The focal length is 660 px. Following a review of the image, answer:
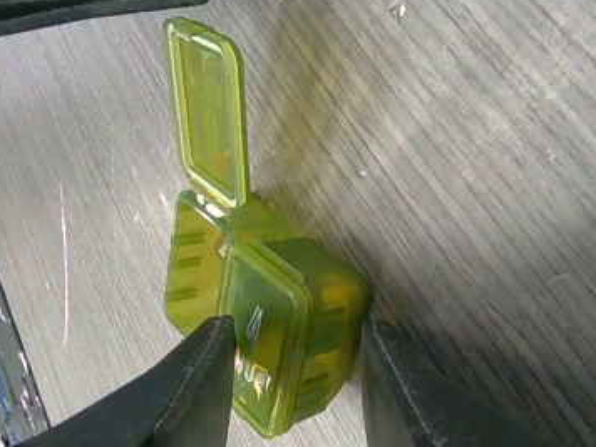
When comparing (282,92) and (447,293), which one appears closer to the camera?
(447,293)

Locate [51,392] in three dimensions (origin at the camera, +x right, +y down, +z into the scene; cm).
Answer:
(-13.0, 8.9, 34.3)

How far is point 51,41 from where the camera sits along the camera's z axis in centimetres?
28.2

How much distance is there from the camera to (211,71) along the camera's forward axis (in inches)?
5.60

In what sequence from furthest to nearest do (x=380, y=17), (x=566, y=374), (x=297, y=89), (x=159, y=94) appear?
(x=159, y=94) > (x=297, y=89) > (x=380, y=17) > (x=566, y=374)

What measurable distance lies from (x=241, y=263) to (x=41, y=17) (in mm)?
70

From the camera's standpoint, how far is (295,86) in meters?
0.163

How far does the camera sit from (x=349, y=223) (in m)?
0.154

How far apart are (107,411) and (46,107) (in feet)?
0.773

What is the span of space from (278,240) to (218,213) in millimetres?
19

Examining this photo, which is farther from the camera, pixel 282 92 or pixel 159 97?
pixel 159 97

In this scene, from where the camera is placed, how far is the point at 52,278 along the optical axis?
1.045ft

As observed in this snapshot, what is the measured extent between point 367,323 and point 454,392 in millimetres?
42

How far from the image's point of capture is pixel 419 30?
0.132m

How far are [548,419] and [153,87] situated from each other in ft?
0.520

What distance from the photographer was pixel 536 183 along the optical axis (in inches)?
4.56

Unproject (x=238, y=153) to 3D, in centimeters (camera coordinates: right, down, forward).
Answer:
(-1.3, -1.5, 14.7)

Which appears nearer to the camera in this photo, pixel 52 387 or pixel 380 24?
pixel 380 24

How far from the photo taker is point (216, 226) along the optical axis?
168 mm

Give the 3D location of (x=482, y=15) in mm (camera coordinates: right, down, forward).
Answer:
(34, -38, 121)

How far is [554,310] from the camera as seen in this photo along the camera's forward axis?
11.5cm

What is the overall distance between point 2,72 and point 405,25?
0.269 meters

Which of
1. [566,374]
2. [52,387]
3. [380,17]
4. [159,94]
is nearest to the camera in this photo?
[566,374]
